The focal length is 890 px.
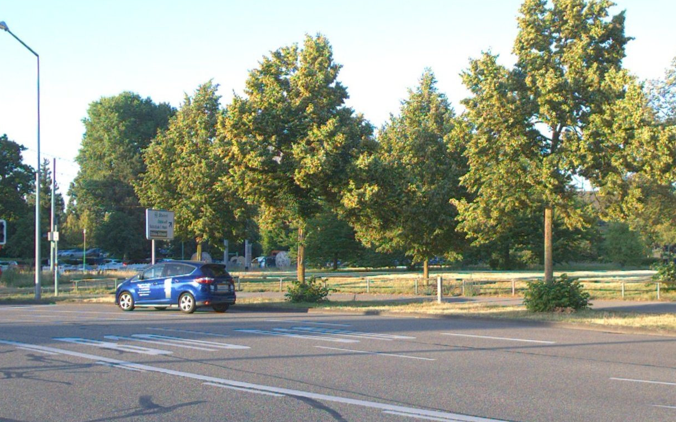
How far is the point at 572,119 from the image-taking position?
24379mm

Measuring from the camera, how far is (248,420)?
28.7 feet

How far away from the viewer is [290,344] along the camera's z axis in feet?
55.9

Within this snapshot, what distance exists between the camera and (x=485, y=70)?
24739 mm

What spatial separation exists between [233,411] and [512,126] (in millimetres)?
16952

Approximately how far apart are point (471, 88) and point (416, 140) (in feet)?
45.0

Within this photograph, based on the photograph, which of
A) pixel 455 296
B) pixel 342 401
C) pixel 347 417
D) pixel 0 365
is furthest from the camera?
pixel 455 296

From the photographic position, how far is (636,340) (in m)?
18.7

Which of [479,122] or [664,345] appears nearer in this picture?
[664,345]

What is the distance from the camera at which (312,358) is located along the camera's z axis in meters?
14.4

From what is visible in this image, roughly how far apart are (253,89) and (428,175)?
878cm

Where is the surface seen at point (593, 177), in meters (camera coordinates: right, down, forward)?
(7.52, -0.93, 26.10)

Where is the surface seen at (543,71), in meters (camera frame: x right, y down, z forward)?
(5.57, -3.60, 24.20)

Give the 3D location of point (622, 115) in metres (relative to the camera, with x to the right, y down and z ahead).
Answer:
(7.67, -2.48, 24.01)

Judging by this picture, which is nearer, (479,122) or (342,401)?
(342,401)

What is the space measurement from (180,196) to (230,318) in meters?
22.5

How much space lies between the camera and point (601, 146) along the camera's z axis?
24.6 metres

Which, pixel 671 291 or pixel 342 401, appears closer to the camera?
pixel 342 401

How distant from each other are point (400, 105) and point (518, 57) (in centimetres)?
1508

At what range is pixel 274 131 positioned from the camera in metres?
31.4

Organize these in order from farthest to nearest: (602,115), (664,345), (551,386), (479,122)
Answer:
(479,122), (602,115), (664,345), (551,386)

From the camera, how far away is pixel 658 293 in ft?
107

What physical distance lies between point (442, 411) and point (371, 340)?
8777mm
